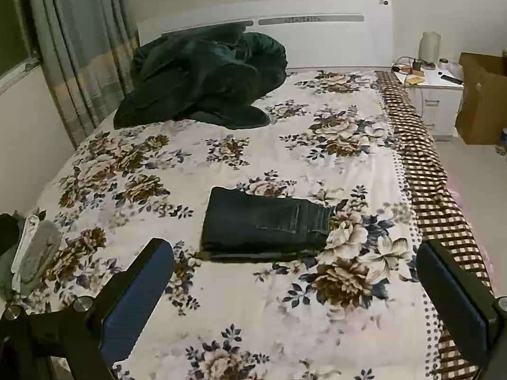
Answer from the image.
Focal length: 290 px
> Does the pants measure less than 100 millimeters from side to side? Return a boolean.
false
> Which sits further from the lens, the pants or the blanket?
blanket
